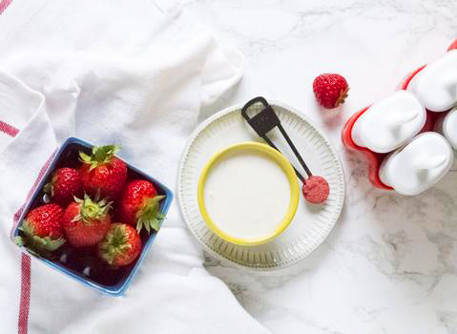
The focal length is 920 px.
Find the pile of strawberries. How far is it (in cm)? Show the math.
Location: (93, 210)
Edge pixels: (21, 225), (162, 197)
Span in pixels = √((162 − 21)² + (225 − 197)²) = 144 px
Real span ≈ 12.3 cm
Depth = focal length × real span ÷ span in pixels = 920 × 12.3 ÷ 144 = 78.6 cm
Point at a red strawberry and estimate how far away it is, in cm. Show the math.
Location: (103, 172)
Edge pixels: (97, 147), (110, 198)
Span in pixels = √((110 − 97)² + (198 − 147)²) = 53 px
Real span ≈ 4.5 cm
Depth = focal length × real span ÷ span in pixels = 920 × 4.5 ÷ 53 = 78.1 cm
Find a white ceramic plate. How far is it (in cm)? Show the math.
Location: (305, 215)
Edge pixels: (193, 133), (326, 236)
Span in pixels = √((326 − 193)² + (236 − 133)²) = 168 px
Real span ≈ 16.2 cm
Depth = focal length × real span ÷ span in pixels = 920 × 16.2 ÷ 168 = 88.7 cm
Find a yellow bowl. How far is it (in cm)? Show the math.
Location: (284, 168)
Edge pixels: (218, 235), (280, 153)
Span in pixels = √((280 − 218)² + (235 − 153)²) = 103 px
Real span ≈ 9.6 cm
Depth = focal length × real span ÷ span in pixels = 920 × 9.6 ÷ 103 = 85.7 cm
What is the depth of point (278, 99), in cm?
90.5
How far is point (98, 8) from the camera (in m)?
0.865
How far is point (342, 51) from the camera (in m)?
0.912
